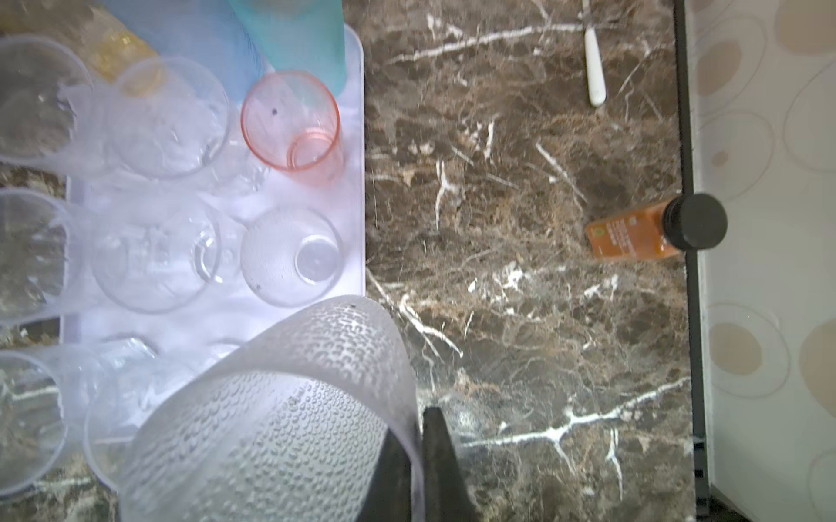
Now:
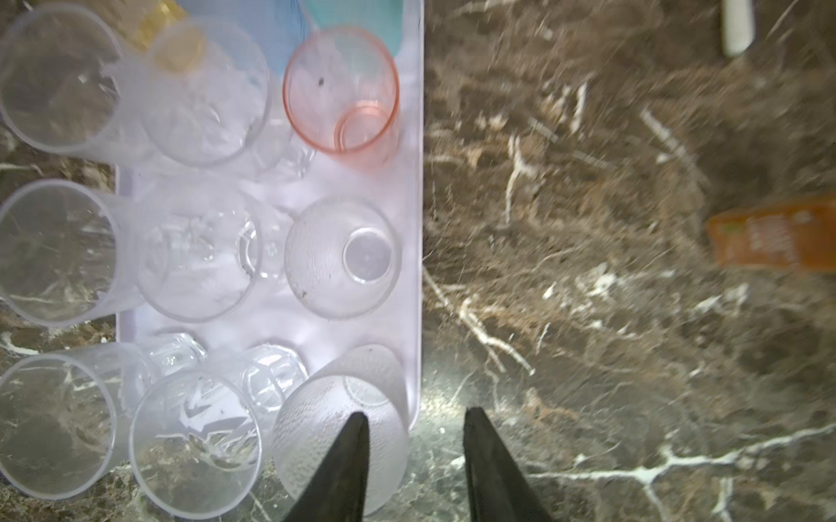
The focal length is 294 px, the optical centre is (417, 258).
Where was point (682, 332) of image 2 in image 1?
[574, 314]
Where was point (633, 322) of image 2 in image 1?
[538, 308]
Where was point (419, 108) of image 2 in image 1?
[361, 135]
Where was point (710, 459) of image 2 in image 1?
[601, 415]
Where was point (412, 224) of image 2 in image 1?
[356, 231]
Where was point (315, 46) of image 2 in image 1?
[270, 84]
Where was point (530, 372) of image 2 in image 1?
[460, 354]
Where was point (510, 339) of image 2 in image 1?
[442, 328]
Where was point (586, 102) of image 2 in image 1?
[494, 135]
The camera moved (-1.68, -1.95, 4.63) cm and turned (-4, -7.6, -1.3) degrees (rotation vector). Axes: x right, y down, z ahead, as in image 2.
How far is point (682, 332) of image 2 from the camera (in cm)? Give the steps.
Match in image 1: (574, 314)
Lens distortion: small
Without the rotation = (574, 314) rotated by (4, 7.6, 1.3) degrees = (625, 301)
Shift in x = 625 - 682 = -57 px
Pixels from centre = 625 - 417 = 208 px
Depth = (focal length · move right - pixels from centre · move ahead) / shift = (294 · (-1.68) - 208 · 4.63) / (-57) = (-493.92 - 963.04) / (-57) = -1456.96 / (-57) = 25.6 cm
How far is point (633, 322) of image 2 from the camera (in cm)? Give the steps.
Match in image 1: (538, 308)
Lens distortion: small
Without the rotation = (538, 308) rotated by (4, 7.6, 1.3) degrees = (584, 293)
Shift in x = 584 - 633 = -49 px
Pixels from centre = 584 - 417 = 167 px
Depth = (focal length · move right - pixels from centre · move ahead) / shift = (294 · (-1.68) - 167 · 4.63) / (-49) = (-493.92 - 773.21) / (-49) = -1267.13 / (-49) = 25.9 cm
